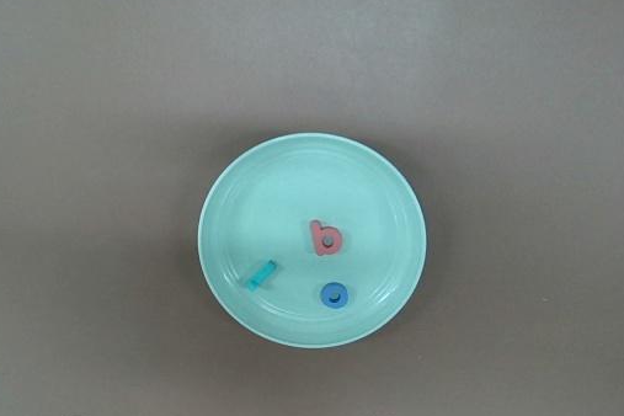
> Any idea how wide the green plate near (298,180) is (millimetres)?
About 196 millimetres, judging by the image.
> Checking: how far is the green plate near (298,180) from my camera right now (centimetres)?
It's roughly 41.7 centimetres from the lens.
